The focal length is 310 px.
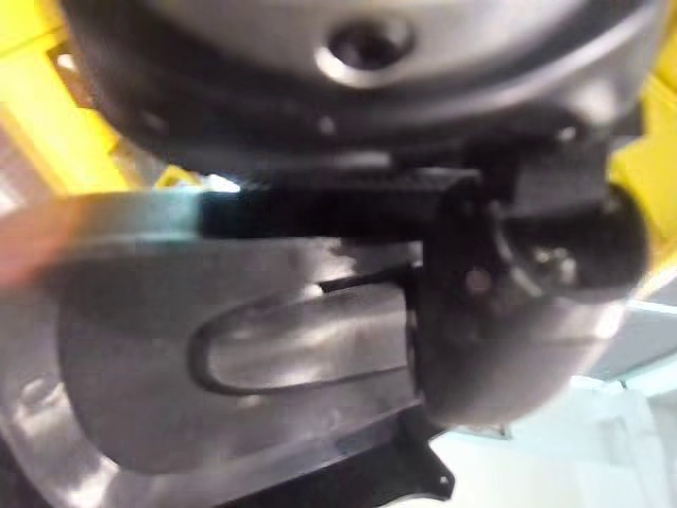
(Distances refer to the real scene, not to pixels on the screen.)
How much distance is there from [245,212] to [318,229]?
0.050 ft

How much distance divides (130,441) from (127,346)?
0.085ft

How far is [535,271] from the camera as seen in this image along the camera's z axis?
51mm

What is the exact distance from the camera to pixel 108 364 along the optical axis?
65 mm

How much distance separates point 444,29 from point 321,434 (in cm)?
8.5

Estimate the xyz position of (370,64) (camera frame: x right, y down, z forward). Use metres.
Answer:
(0.003, -0.029, 0.045)

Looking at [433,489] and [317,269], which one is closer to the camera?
[317,269]

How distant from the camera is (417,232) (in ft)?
0.225

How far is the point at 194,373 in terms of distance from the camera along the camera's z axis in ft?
0.227

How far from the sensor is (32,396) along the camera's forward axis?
61 millimetres

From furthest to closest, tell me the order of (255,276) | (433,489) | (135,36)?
(433,489), (255,276), (135,36)

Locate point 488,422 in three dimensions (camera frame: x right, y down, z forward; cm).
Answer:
(3.1, 3.5, 7.3)

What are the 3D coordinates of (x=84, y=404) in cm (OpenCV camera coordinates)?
(-5.7, 2.8, 6.6)

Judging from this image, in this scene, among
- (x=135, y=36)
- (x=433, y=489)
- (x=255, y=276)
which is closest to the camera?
(x=135, y=36)

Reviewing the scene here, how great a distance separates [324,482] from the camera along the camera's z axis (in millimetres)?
120

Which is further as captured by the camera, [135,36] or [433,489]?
[433,489]

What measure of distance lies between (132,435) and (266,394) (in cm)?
3.1

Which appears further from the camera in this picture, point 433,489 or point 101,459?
point 433,489

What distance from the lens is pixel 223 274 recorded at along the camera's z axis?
63 mm

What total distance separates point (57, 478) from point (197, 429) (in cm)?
3.0

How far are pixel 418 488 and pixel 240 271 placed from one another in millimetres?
123

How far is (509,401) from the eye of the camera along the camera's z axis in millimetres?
67

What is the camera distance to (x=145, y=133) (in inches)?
2.03
